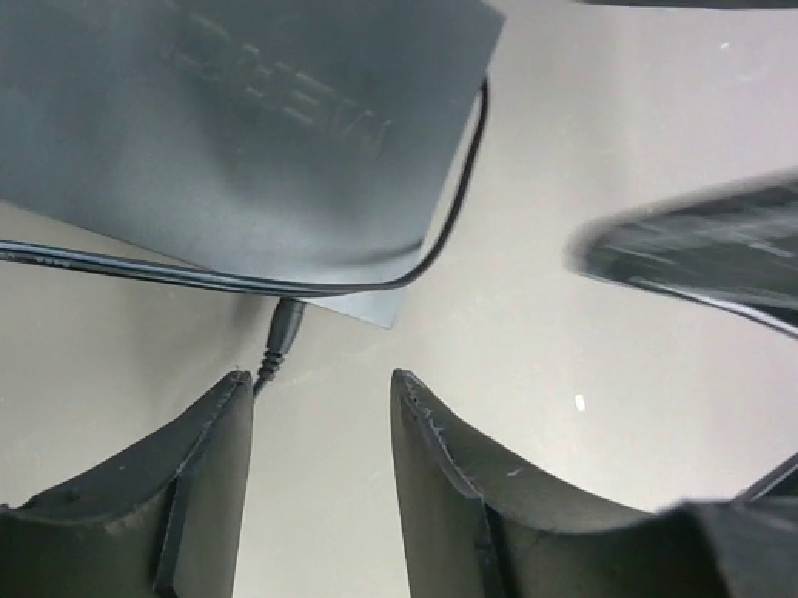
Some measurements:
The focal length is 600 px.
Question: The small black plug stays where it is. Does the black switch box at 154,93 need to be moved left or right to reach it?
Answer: right

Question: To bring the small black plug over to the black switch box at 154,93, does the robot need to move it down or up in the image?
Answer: up

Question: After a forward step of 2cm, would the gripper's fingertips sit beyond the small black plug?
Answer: no

